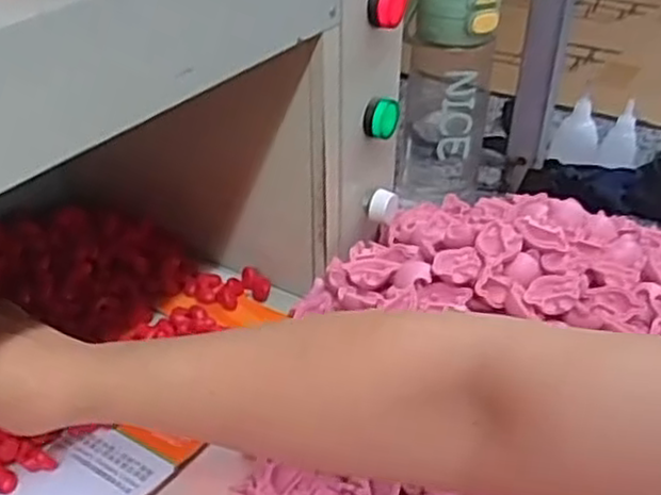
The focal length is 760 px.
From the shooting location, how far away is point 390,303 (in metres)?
0.492

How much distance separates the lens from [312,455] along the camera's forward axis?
0.364 m

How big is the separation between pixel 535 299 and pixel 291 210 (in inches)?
7.14

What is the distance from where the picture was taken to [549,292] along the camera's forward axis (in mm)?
491

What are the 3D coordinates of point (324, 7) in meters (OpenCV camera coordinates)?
(-0.005, -0.139, 0.467)

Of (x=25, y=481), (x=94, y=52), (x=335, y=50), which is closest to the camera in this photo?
(x=94, y=52)

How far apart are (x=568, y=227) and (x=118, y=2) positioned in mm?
351

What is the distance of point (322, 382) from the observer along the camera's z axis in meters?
0.349

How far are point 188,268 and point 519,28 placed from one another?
728mm

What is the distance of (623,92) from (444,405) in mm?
743

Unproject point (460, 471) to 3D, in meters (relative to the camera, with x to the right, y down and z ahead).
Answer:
(0.056, 0.098, 0.329)

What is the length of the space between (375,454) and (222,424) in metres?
0.081

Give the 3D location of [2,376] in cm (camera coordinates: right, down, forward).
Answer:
(-17.2, 6.8, 38.2)

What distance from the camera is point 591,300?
52.9 centimetres

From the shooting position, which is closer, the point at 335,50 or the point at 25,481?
the point at 25,481

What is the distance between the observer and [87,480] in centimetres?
43.4

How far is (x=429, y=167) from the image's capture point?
0.761 metres

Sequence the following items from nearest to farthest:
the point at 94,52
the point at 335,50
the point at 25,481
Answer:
the point at 94,52
the point at 25,481
the point at 335,50

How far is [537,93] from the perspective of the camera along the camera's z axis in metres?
0.709

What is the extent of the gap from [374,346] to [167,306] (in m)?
0.276

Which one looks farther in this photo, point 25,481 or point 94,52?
point 25,481

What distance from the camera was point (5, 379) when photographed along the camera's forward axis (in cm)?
38.2
